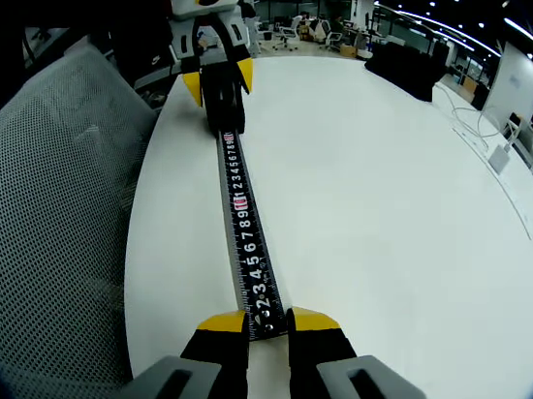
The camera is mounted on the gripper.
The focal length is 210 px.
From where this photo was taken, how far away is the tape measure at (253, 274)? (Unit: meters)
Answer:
0.135 meters
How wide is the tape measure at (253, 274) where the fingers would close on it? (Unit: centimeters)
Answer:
2.6 centimeters
